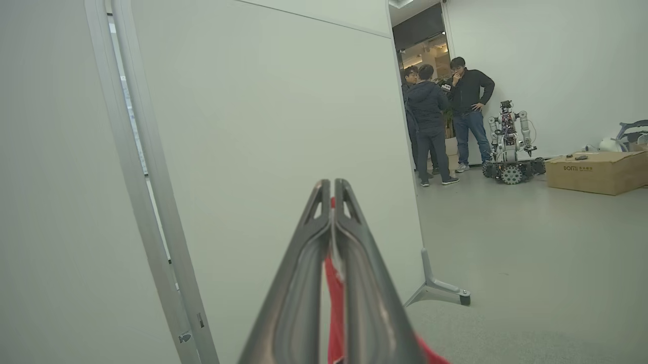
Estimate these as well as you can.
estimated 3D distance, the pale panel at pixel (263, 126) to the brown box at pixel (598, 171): 308.8 cm
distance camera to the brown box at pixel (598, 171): 218.0 cm
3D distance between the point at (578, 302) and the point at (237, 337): 137.6 cm
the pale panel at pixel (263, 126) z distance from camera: 67.7 cm
